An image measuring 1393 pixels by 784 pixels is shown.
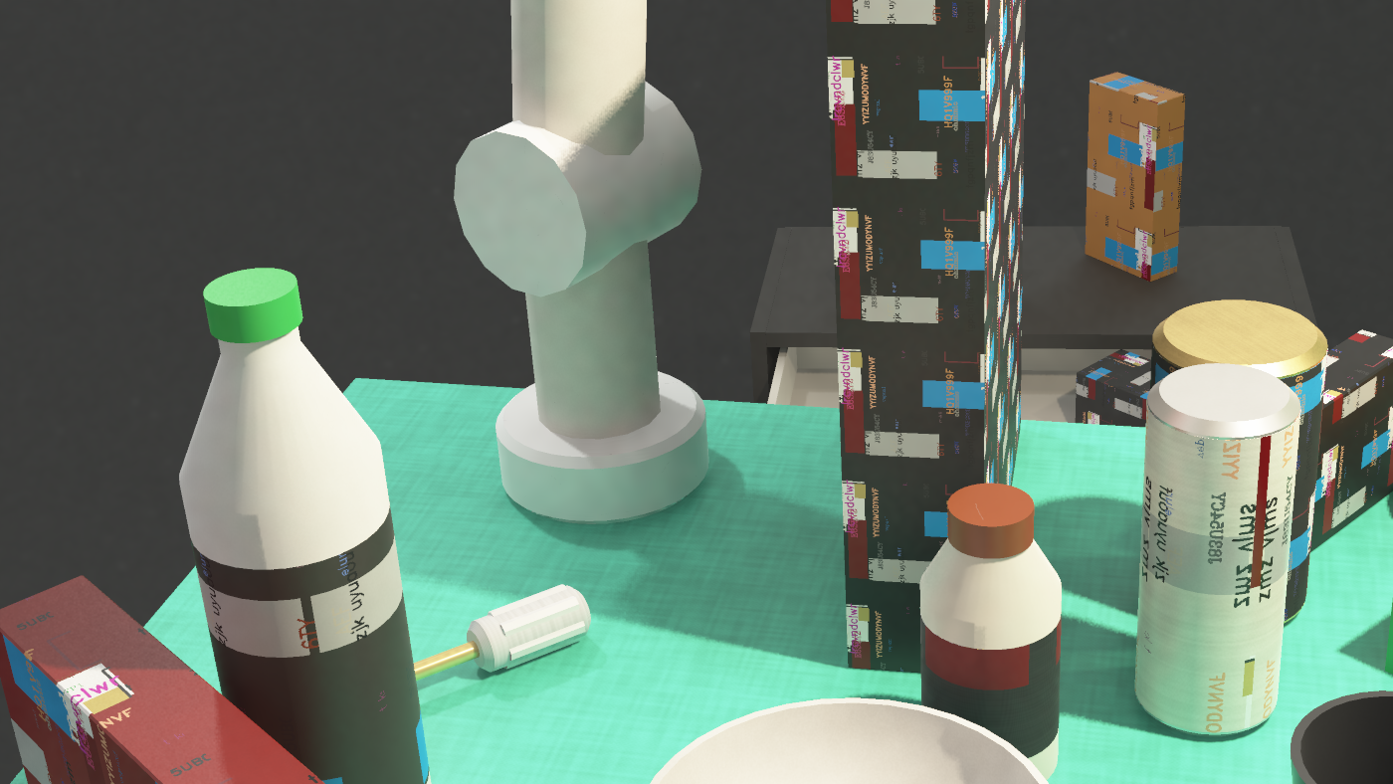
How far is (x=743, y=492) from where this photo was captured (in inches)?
37.89

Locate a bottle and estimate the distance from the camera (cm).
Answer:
(994, 623), 72.1 cm

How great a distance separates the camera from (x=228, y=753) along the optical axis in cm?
66.0

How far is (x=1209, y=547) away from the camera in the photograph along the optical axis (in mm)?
738

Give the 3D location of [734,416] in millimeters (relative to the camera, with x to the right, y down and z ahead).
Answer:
(19, 12, 1030)

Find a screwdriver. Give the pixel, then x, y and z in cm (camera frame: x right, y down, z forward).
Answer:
(517, 633), at (-7.2, 9.7, 83.8)

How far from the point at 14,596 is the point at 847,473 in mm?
2084

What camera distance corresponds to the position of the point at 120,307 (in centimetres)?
342.9

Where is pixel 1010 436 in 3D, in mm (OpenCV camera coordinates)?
(140, 20, 926)

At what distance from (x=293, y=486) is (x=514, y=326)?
2605 mm

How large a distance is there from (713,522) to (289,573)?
294 mm

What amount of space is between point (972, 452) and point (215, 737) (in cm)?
29.3

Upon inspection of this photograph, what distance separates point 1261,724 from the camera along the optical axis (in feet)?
2.573

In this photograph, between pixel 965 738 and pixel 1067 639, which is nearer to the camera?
pixel 965 738

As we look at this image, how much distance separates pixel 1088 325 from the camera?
203.7 cm

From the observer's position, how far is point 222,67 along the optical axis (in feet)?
14.928

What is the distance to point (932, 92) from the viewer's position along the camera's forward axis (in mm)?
714

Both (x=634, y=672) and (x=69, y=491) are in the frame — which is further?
(x=69, y=491)

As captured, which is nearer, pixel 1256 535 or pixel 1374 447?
pixel 1256 535
